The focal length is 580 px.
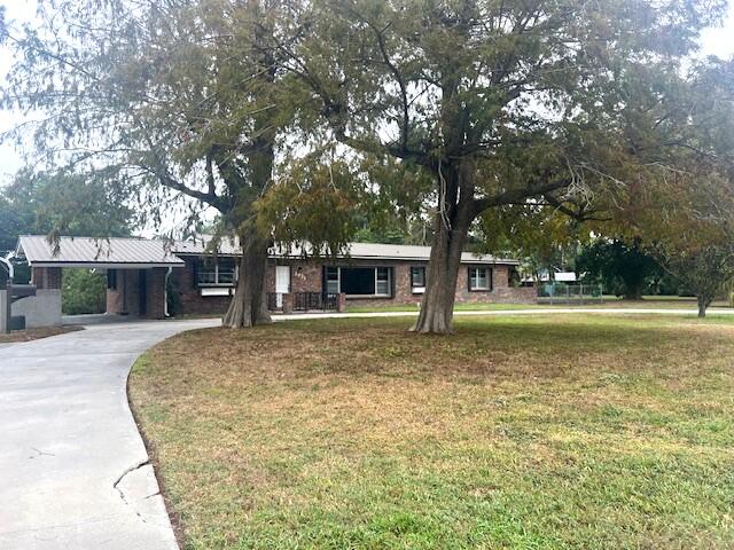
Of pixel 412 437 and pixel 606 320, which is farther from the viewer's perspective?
pixel 606 320

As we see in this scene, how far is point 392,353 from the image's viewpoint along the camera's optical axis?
35.2 feet

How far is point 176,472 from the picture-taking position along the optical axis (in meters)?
4.44

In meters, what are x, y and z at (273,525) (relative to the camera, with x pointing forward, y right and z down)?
(3.47, -0.56, 1.50)

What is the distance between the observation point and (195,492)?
4.03 meters

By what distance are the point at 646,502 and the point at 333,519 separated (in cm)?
199

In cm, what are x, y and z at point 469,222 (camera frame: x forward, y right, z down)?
(1395, 247, -126)

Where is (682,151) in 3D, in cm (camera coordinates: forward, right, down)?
(1134, 618, -241)

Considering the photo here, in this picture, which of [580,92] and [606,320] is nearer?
[580,92]

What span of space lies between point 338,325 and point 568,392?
9.90m

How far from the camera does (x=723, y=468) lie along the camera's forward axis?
4.39m

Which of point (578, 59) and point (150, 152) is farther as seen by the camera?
point (150, 152)

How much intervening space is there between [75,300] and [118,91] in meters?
18.1

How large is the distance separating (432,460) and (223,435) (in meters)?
2.09

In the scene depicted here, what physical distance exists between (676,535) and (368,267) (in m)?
25.6

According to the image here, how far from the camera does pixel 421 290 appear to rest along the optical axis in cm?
3034

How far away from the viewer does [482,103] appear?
9.55 metres

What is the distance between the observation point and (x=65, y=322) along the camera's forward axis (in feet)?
67.1

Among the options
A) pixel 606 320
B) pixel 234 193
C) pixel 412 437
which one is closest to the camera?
pixel 412 437

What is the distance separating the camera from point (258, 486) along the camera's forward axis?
4.12m

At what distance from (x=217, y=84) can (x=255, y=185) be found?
9.40ft

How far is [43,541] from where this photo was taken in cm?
335

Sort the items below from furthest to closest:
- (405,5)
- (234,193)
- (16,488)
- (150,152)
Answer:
(234,193) > (150,152) > (405,5) > (16,488)
